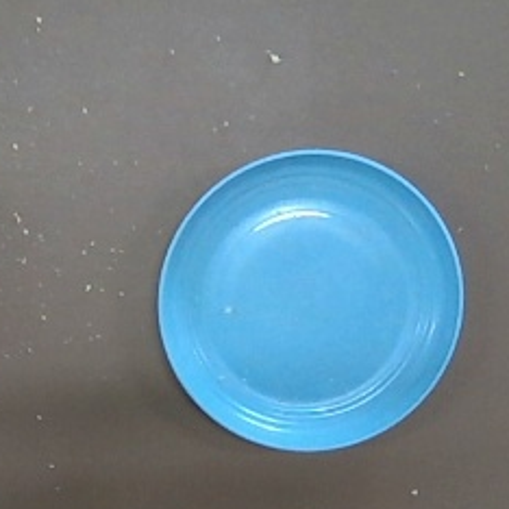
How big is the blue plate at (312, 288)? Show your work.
Actual size ≈ 19.7 cm
Opposite edges: (159, 300), (462, 300)
Size in pixels = 462 − 159 = 303 px
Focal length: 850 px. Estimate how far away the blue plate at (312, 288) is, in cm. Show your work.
Depth = focal length × actual size ÷ size in pixels = 850 × 19.7 ÷ 303 = 55.3 cm
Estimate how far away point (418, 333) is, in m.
0.56
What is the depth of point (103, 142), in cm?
55.8
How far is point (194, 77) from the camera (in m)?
0.55
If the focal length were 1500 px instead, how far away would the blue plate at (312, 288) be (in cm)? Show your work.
Depth = focal length × actual size ÷ size in pixels = 1500 × 19.7 ÷ 303 = 97.5 cm
